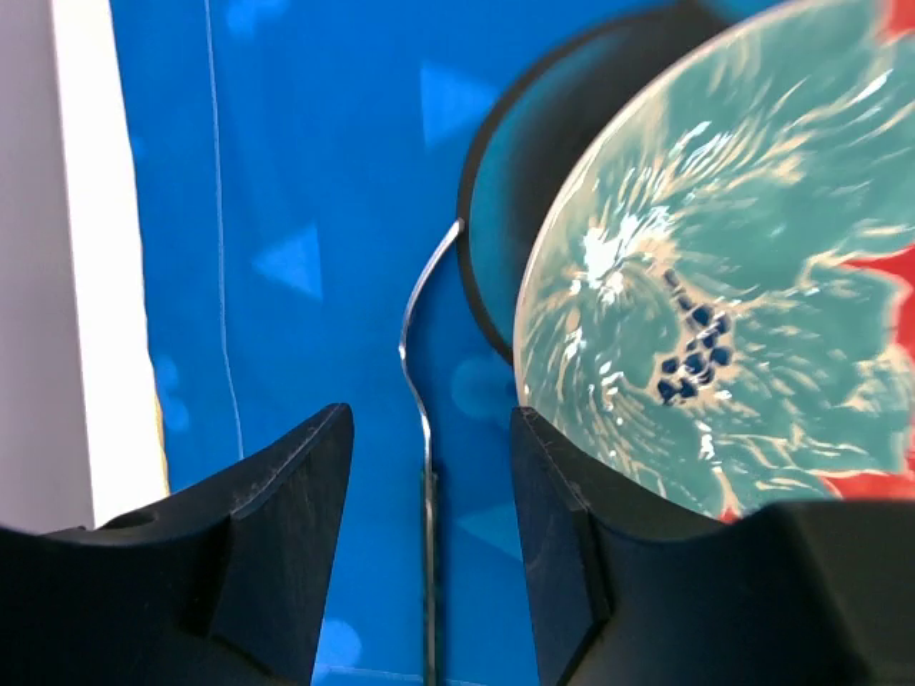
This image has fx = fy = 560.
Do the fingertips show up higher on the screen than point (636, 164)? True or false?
False.
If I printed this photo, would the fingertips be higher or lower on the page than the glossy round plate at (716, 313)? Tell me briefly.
In the photo, the fingertips appear lower than the glossy round plate at (716, 313).
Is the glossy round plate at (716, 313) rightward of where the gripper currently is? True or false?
True.
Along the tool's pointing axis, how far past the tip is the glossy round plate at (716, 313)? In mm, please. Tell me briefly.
Roughly 52 mm.
